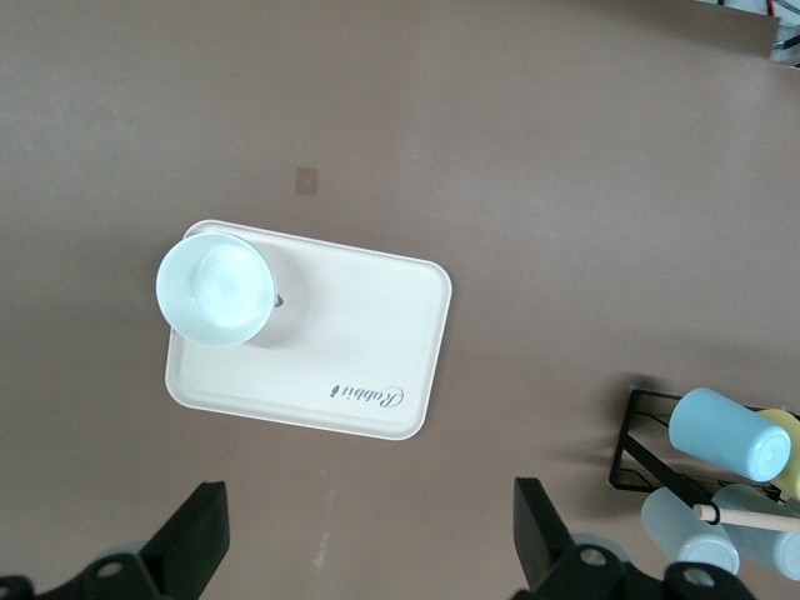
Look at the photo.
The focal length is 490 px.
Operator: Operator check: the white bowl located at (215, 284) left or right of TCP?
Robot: left
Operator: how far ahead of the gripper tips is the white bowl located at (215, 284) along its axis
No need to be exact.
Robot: about 38 cm
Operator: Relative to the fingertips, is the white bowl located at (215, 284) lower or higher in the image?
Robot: higher
